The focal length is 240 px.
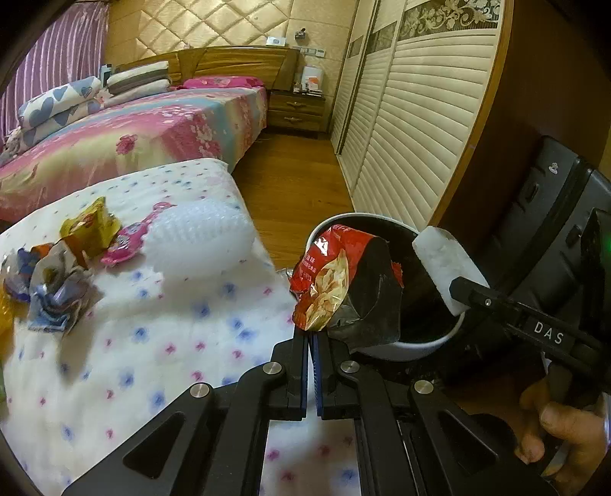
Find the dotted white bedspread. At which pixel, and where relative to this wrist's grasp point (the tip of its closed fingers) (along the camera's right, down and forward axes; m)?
(172,343), offset (-0.095, 0.022, 0.014)

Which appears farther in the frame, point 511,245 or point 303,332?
point 511,245

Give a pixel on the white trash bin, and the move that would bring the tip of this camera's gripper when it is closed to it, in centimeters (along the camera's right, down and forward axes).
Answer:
(420, 345), offset (10.5, 4.2, 6.9)

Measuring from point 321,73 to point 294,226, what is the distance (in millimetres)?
1954

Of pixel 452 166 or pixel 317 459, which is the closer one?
pixel 317 459

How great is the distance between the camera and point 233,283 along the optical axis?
189mm

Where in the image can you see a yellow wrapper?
[92, 229]

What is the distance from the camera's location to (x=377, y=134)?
41.67 inches

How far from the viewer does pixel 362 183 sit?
1249 mm

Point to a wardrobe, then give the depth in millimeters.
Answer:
(420, 115), 635 millimeters

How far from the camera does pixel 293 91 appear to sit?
1998mm

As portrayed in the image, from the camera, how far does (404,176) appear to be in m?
0.748

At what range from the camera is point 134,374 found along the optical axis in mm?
121

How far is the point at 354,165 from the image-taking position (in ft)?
4.788

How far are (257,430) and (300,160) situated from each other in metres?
1.904

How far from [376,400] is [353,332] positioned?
0.156ft

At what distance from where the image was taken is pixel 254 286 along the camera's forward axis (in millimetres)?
190

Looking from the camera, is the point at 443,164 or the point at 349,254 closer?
the point at 349,254

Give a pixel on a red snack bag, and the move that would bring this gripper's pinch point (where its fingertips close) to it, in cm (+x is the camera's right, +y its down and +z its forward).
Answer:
[344,282], offset (1.6, -2.6, -2.3)

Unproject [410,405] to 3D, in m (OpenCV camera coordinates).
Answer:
(0.032, 0.045, 0.062)

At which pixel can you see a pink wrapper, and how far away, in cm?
[134,240], 18.4 cm

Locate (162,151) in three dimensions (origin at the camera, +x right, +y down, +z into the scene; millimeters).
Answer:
(-391, -301, 517)

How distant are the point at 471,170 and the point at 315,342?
57.0 cm
